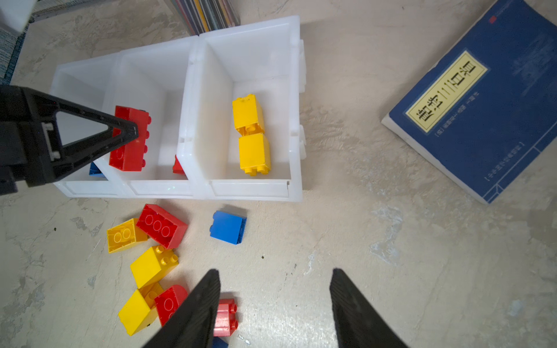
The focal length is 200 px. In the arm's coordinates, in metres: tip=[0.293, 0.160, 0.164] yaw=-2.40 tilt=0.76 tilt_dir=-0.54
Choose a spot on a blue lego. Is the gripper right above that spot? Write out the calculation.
Blue lego: at (227, 228)
Spot straight below the gripper: (305, 248)
Error right in the picture ≈ -0.096 m
Error up in the picture ≈ 0.023 m
Picture right, in the arm's axes = (cos(yaw), sin(yaw)) = (cos(-2.40), sin(-2.40)) = (-0.737, -0.675)
Picture up, in the arm's axes = (-sin(yaw), cos(yaw)) = (0.675, -0.737)
Move = error right × picture right + error up × picture up = -0.096 × (-0.737, -0.675) + 0.023 × (0.675, -0.737) = (0.086, 0.048) m
Goal = tip + move = (0.293, 0.160) + (0.086, 0.048) = (0.379, 0.208) m
Distance to move = √(0.086² + 0.048²) = 0.098 m
Lined up (within 0.02 m)? 0.098 ≥ 0.02, so no
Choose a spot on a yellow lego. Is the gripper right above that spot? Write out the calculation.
Yellow lego: at (246, 108)
Spot straight below the gripper: (305, 248)
Error right in the picture ≈ -0.064 m
Error up in the picture ≈ 0.161 m
Picture right, in the arm's axes = (cos(yaw), sin(yaw)) = (cos(-2.40), sin(-2.40)) = (-0.737, -0.675)
Picture up, in the arm's axes = (-sin(yaw), cos(yaw)) = (0.675, -0.737)
Move = error right × picture right + error up × picture up = -0.064 × (-0.737, -0.675) + 0.161 × (0.675, -0.737) = (0.156, -0.075) m
Goal = tip + move = (0.293, 0.160) + (0.156, -0.075) = (0.449, 0.085) m
Distance to move = √(0.156² + (-0.075)²) = 0.173 m
Lined up (within 0.02 m)? 0.173 ≥ 0.02, so no
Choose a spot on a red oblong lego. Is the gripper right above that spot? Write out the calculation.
Red oblong lego: at (159, 224)
Spot straight below the gripper: (305, 248)
Error right in the picture ≈ -0.197 m
Error up in the picture ≈ 0.028 m
Picture right, in the arm's axes = (cos(yaw), sin(yaw)) = (cos(-2.40), sin(-2.40)) = (-0.737, -0.675)
Picture up, in the arm's axes = (-sin(yaw), cos(yaw)) = (0.675, -0.737)
Move = error right × picture right + error up × picture up = -0.197 × (-0.737, -0.675) + 0.028 × (0.675, -0.737) = (0.164, 0.112) m
Goal = tip + move = (0.293, 0.160) + (0.164, 0.112) = (0.457, 0.272) m
Distance to move = √(0.164² + 0.112²) = 0.199 m
Lined up (within 0.02 m)? 0.199 ≥ 0.02, so no
